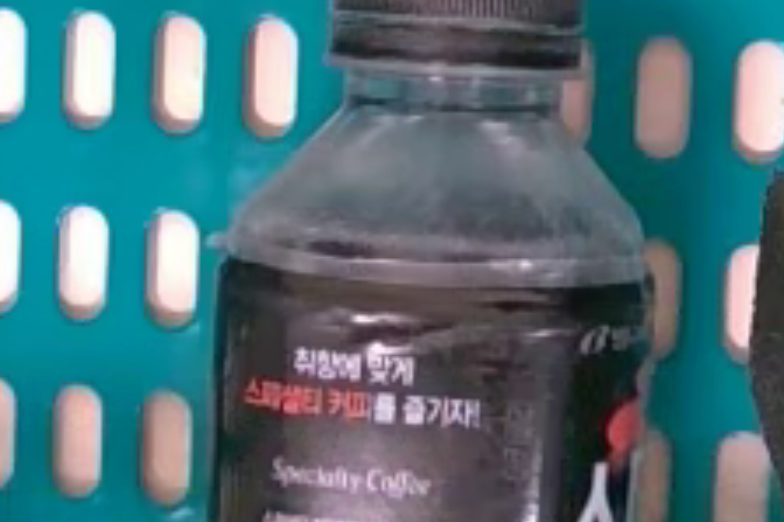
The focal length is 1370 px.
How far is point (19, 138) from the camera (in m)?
0.263
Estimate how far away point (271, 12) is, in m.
0.257
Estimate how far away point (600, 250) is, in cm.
19.6
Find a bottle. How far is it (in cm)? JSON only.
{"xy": [432, 285], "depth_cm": 18.8}
